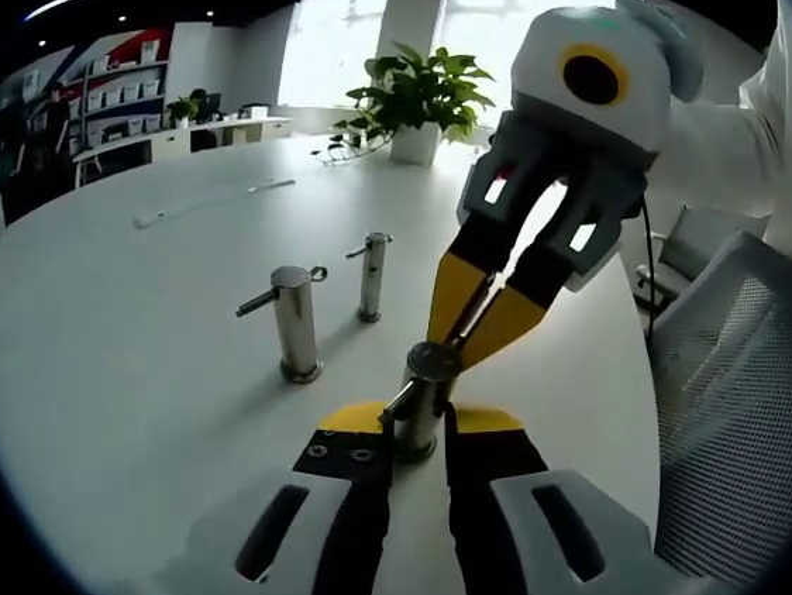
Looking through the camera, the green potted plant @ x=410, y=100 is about 68.4 cm away.
